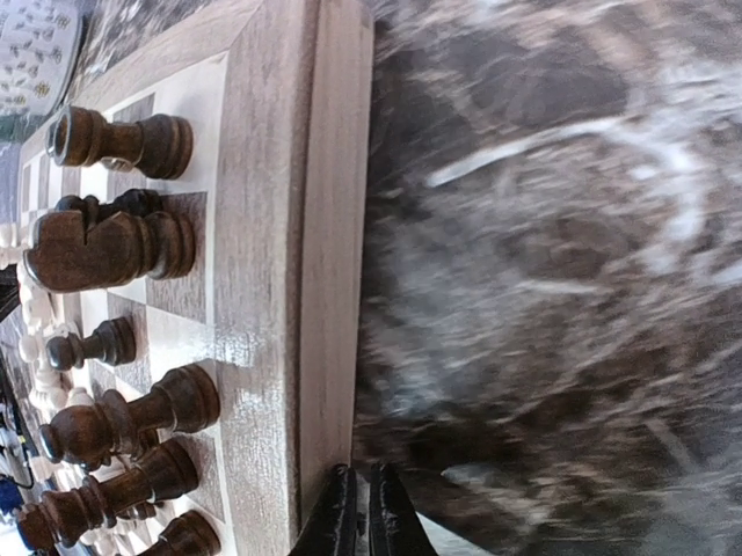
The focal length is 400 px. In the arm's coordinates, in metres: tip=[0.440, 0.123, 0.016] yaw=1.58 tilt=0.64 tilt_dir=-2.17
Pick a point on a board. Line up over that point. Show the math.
Board: pixel (271, 87)
Spot straight below the gripper: (370, 472)
Offset right in the image ≈ -0.013 m
Offset up in the image ≈ 0.095 m
Image right, in the arm's axes = (cos(yaw), sin(yaw)) = (cos(1.58), sin(1.58)) = (-0.009, 1.000)
Image up, in the arm's axes = (-sin(yaw), cos(yaw)) = (-1.000, -0.009)
Move = offset right × image right + offset up × image up = -0.013 × (-0.009, 1.000) + 0.095 × (-1.000, -0.009) = (-0.095, -0.014) m
New position = tip + move = (0.440, 0.123) + (-0.095, -0.014) = (0.345, 0.109) m
Length of the move = √((-0.095)² + (-0.014)²) = 0.096 m
Lined up before the move (within 0.02 m)? 0.096 ≥ 0.02, so no
